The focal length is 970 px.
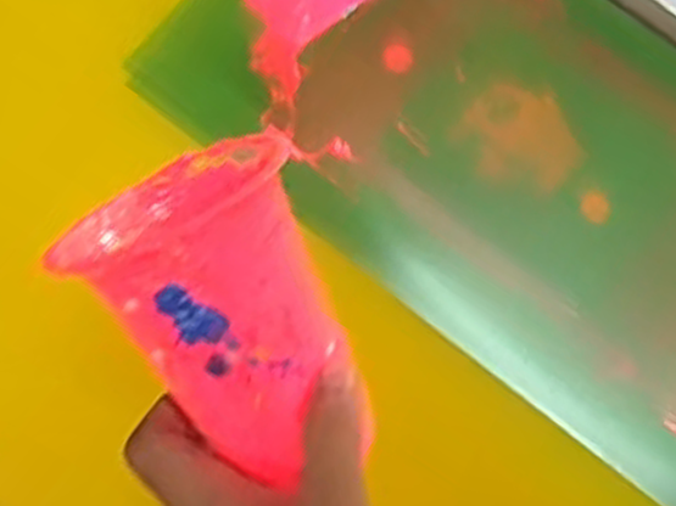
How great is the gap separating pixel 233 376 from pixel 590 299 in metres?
0.20

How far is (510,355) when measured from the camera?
18.97 inches

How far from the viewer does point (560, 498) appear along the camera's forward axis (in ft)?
1.50

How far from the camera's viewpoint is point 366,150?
0.49m

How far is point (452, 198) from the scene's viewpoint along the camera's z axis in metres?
0.49

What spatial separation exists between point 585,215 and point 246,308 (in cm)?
21.0

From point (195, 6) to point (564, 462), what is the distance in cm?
29.3

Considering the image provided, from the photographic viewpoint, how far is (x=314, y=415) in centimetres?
35.8

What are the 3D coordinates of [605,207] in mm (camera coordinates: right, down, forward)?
(136, -22, 481)

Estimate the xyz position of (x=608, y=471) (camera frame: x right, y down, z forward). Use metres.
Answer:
(0.128, 0.103, 0.457)

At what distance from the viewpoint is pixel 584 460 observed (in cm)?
46.0

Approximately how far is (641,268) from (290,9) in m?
0.22

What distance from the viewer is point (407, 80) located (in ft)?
1.64

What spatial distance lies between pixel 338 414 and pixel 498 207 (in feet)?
0.56

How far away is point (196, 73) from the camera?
0.51 metres

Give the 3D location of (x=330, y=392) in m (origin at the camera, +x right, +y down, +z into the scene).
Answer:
(-0.001, 0.049, 0.363)

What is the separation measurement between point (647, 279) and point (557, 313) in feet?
0.16

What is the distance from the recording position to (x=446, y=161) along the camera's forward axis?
1.609ft
